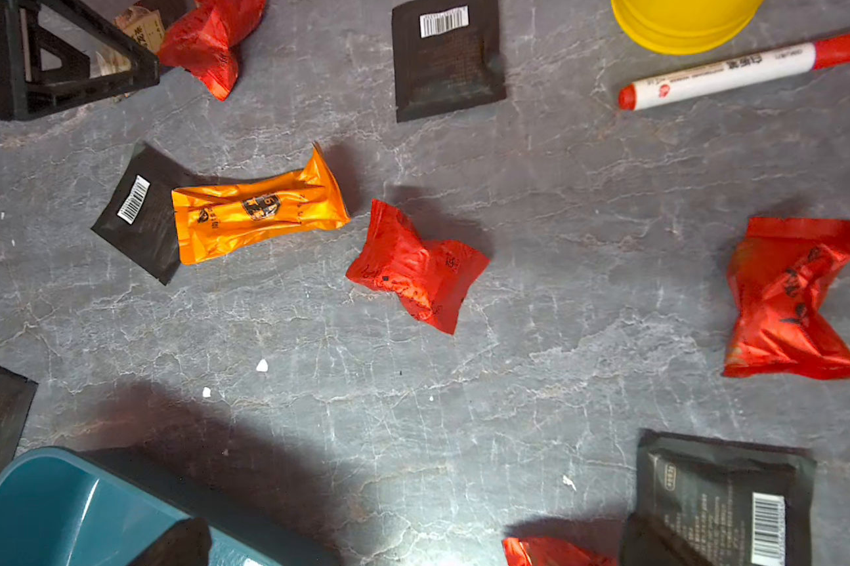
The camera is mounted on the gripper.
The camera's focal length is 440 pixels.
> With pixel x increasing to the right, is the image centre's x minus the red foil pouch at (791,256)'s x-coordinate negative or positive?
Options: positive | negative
negative
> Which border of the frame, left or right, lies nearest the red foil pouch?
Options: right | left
right
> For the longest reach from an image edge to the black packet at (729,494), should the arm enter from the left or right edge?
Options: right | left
left
